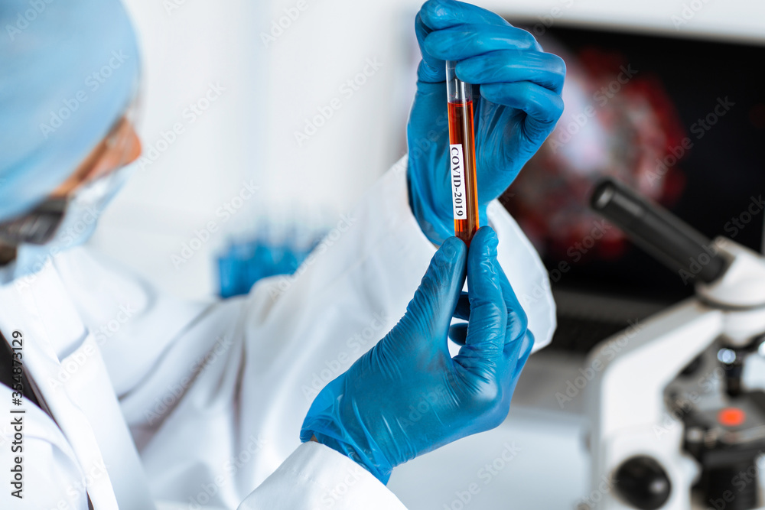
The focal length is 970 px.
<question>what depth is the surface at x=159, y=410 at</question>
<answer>68.0cm</answer>
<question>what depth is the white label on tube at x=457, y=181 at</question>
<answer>51.3cm</answer>
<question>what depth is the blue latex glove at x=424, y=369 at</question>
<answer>49.5cm</answer>
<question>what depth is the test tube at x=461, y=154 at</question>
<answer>51.4cm</answer>
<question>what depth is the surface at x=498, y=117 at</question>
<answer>56.0cm</answer>
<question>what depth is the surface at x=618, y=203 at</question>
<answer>62.3cm</answer>
